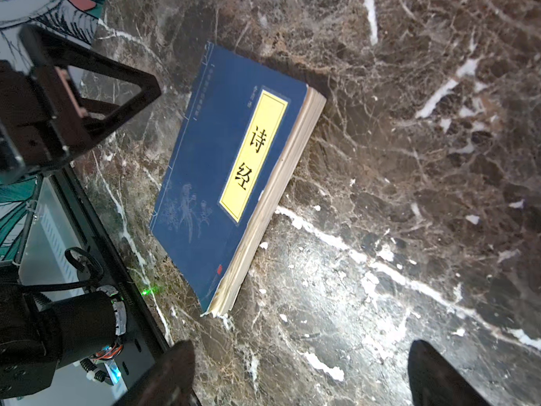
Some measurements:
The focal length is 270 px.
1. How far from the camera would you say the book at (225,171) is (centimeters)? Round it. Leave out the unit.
22
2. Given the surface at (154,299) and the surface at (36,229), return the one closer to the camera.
surface at (154,299)
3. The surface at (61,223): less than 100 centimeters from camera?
Yes
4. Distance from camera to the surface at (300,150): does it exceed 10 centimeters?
Yes
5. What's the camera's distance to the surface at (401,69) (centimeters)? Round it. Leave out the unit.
16
